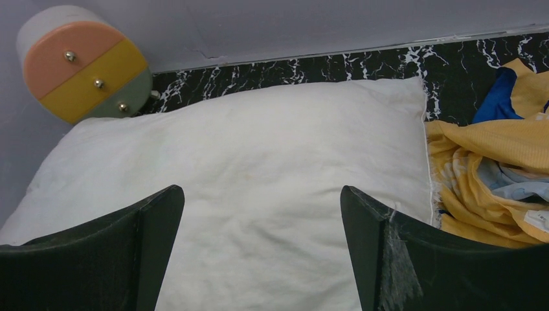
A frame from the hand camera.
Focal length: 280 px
The surface at (x=169, y=190) sits 5.2 inches from the camera.
The distance between the lens and the surface at (x=463, y=228) is 14.1 inches.
In this image, the depth of the surface at (x=426, y=117) is roughly 19.6 inches.
The distance from the surface at (x=379, y=287) to the surface at (x=113, y=170) is 13.1 inches.
